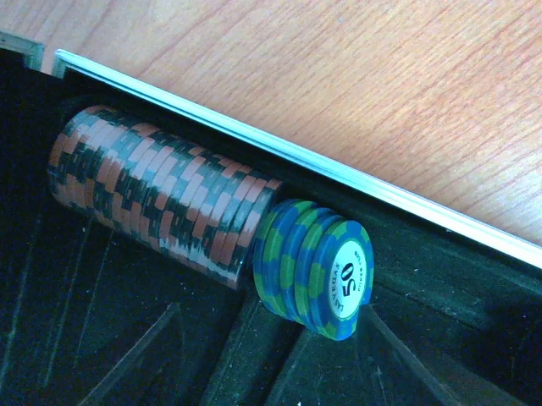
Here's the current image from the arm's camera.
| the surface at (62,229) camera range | 13.2 centimetres |
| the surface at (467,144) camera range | 11.9 centimetres |
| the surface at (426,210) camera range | 9.6 centimetres |
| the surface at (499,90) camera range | 11.4 centimetres |
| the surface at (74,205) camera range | 11.2 centimetres |
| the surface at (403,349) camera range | 6.6 centimetres |
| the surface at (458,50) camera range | 11.4 centimetres |
